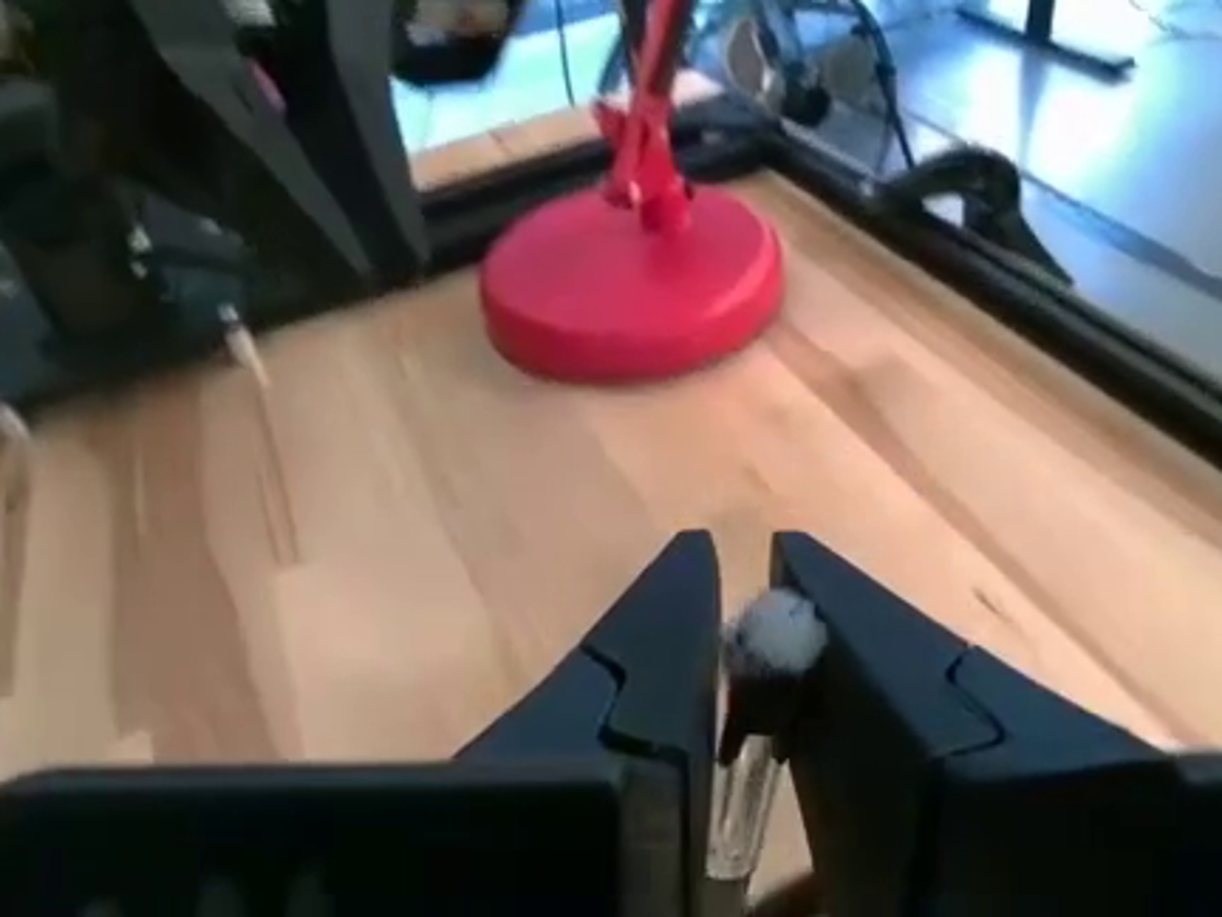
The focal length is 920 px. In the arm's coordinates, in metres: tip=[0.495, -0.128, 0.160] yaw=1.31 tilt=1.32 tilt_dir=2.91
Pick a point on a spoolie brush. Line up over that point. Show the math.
Spoolie brush: at (773, 649)
Where the gripper would land: below the picture
Offset right in the picture ≈ 0.001 m
Offset up in the picture ≈ -0.020 m (as if seen from straight overhead; perspective puts the point's pixel above the landing spot)
Picture right, in the arm's axes = (cos(yaw), sin(yaw)) = (cos(1.31), sin(1.31)) = (0.258, 0.966)
Picture up, in the arm's axes = (-sin(yaw), cos(yaw)) = (-0.966, 0.258)
Move = offset right × picture right + offset up × picture up = 0.001 × (0.258, 0.966) + (-0.020) × (-0.966, 0.258) = (0.020, -0.004) m
Target = tip + move = (0.495, -0.128) + (0.020, -0.004) = (0.515, -0.132) m
Length of the move = √(0.020² + (-0.004)²) = 0.02040 m
Lined up before moving (within 0.02 m)? 0.02040 ≥ 0.02, so no
